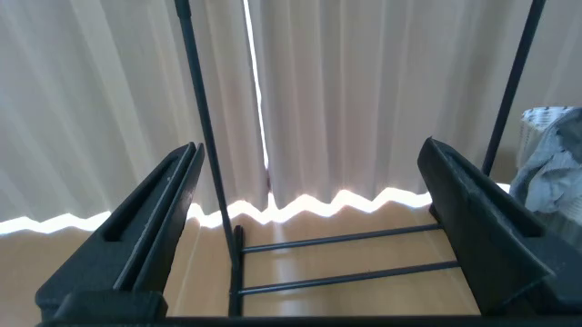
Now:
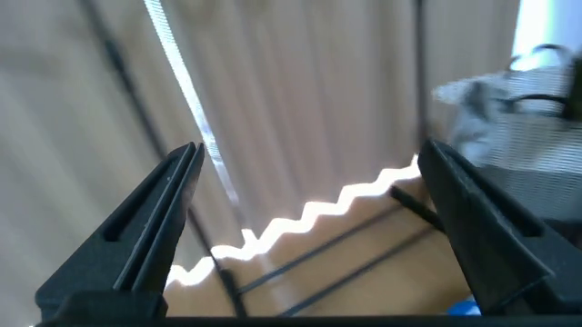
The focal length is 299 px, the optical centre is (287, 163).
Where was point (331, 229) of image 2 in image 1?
[353, 223]
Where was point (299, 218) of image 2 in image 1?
[328, 202]
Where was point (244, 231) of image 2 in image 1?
[270, 196]
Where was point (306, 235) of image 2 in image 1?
[325, 220]
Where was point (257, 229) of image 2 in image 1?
[282, 199]
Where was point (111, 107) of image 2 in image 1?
[178, 38]
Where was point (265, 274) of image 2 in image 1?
[273, 243]
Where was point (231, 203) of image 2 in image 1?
[264, 167]
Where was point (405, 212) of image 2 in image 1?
[440, 235]
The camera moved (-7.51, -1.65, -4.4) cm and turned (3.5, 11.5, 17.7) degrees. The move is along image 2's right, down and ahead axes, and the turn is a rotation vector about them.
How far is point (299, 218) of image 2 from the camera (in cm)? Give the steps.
Same point in image 1: (328, 202)
Lens distortion: small
Without the rotation = (328, 202) rotated by (-3.5, -11.5, -17.7) degrees = (281, 215)
Disparity in x = 281 - 299 = -18 px
Pixels from centre = 281 - 287 = -6 px
Depth = (focal length · move right - pixels from centre · move ahead) / disparity = (299 · (-7.51) - (-6) · (-4.4)) / (-18) = (-2245.49 - 26.4) / (-18) = -2271.89 / (-18) = 126.2 cm
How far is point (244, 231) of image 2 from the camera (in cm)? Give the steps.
Same point in image 1: (270, 196)
Lens distortion: small
Without the rotation = (270, 196) rotated by (-3.5, -11.5, -17.7) degrees = (223, 229)
Disparity in x = 223 - 244 = -21 px
Pixels from centre = 223 - 287 = -64 px
Depth = (focal length · move right - pixels from centre · move ahead) / disparity = (299 · (-7.51) - (-64) · (-4.4)) / (-21) = (-2245.49 - 281.6) / (-21) = -2527.09 / (-21) = 120.3 cm
